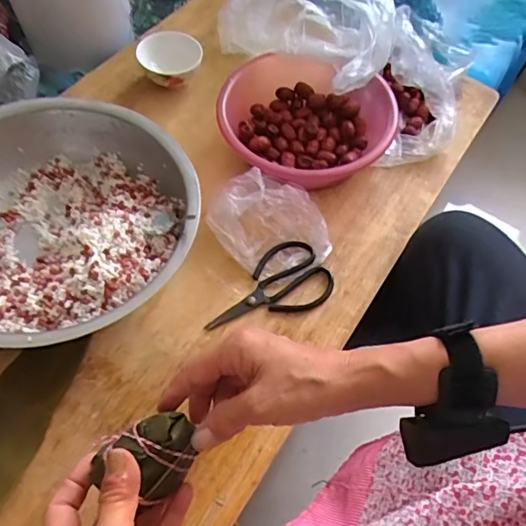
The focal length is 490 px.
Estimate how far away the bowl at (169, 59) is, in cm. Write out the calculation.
Edges: (135, 54), (203, 54)
Actual size ~ 10.0 cm
Apparent size = 203 - 135 = 68 px
Distance from the camera = focal length * actual size / apparent size = 490 * 10.0 / 68 = 72.1 cm
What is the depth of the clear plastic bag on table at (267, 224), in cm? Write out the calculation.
Edges: (252, 167), (321, 263)
Actual size ~ 14.5 cm
Apparent size = sqrt((321 - 252)**2 + (263 - 167)**2) = 118 px
Distance from the camera = focal length * actual size / apparent size = 490 * 14.5 / 118 = 60.2 cm
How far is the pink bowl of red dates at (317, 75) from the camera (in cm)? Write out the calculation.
Edges: (216, 116), (398, 116)
Actual size ~ 24.6 cm
Apparent size = 398 - 216 = 182 px
Distance from the camera = focal length * actual size / apparent size = 490 * 24.6 / 182 = 66.2 cm
